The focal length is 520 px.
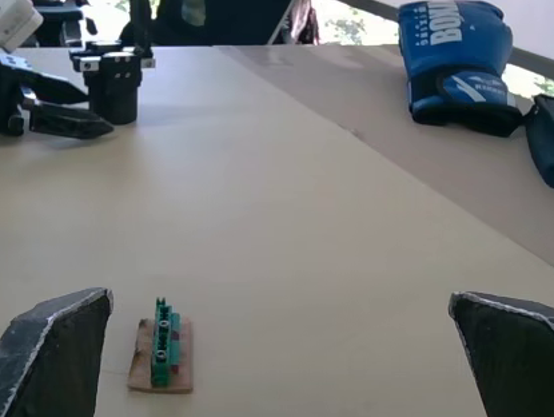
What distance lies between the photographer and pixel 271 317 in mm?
294

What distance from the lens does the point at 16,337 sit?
69mm

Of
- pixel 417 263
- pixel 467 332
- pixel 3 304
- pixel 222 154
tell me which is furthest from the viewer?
pixel 222 154

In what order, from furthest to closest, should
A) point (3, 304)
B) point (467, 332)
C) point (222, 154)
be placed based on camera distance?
point (222, 154) → point (3, 304) → point (467, 332)

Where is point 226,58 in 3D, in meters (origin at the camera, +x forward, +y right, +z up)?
(0.773, -0.074, 0.217)

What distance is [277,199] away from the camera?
0.419 m

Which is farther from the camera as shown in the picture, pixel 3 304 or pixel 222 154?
pixel 222 154

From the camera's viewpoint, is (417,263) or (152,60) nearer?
(417,263)

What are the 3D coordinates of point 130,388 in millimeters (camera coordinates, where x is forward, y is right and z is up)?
(234, -68, -83)

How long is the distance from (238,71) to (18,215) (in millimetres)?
442

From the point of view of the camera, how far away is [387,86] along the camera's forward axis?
76.8cm

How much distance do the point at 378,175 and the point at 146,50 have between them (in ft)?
0.803

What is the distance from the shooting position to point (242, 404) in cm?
23.7

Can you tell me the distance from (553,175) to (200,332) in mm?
419

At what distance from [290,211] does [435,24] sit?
47.7cm

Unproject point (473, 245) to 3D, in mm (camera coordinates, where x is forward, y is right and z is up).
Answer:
(405, 150, -29)

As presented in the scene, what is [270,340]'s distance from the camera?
10.93 inches

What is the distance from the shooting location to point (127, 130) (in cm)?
50.2

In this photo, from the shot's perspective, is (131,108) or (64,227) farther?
(131,108)

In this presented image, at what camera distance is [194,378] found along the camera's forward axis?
0.244 metres

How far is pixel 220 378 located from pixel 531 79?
946 mm

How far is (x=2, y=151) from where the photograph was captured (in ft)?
1.398

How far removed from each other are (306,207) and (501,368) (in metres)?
0.329
